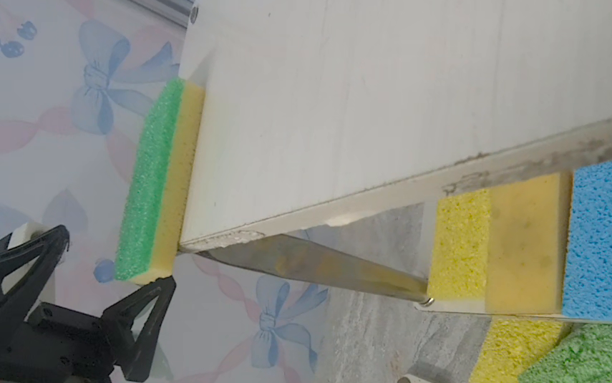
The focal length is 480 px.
Compute the depth of pixel (529, 94) in camera coordinates. In cm, please. Just the number. 9.9
What is the direct line distance between pixel (342, 78) and pixel (362, 104) (cm)? Just the number. 2.0
Give me the depth of pixel (408, 183). In cm, please. Just the number. 12.8
between pixel (362, 104) and pixel (304, 16) which is further from camera pixel (304, 16)
How far from the camera would you say pixel (371, 210) is (cm)? Just the number. 15.8
Which is closest to the camera between pixel (342, 78) and pixel (168, 326)? pixel (342, 78)
Can you estimate how far pixel (304, 16) is from pixel (371, 210) (cm)? Just the number. 9.9
